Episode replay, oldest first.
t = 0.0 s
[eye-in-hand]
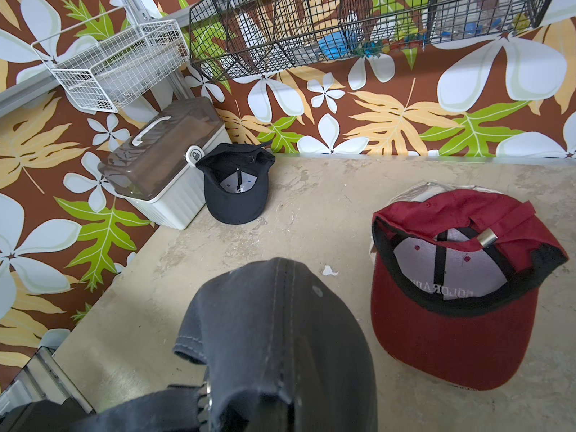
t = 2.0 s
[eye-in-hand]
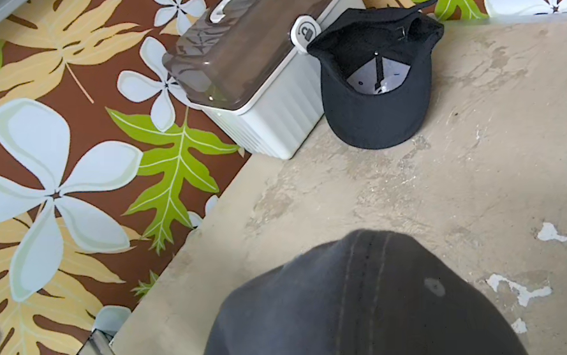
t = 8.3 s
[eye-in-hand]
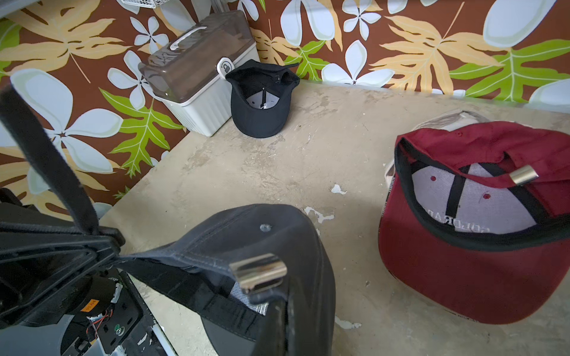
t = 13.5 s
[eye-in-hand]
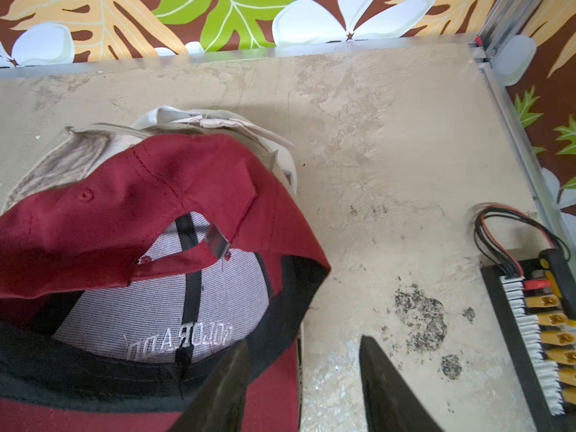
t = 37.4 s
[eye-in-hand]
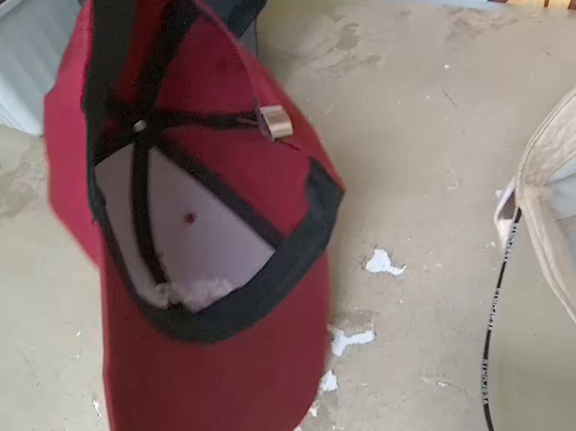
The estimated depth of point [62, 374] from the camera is 41.1 centimetres.
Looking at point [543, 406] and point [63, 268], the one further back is point [63, 268].
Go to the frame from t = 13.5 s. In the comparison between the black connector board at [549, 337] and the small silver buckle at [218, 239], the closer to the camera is the small silver buckle.
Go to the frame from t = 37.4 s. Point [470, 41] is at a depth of 52.1 centimetres.
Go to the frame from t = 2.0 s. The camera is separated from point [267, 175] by 77.1 centimetres.
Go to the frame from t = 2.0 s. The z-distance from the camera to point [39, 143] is 69.7 centimetres.
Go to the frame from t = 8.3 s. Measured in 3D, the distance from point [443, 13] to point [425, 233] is 43.4 centimetres.
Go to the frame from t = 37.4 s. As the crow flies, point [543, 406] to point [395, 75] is 35.4 centimetres.
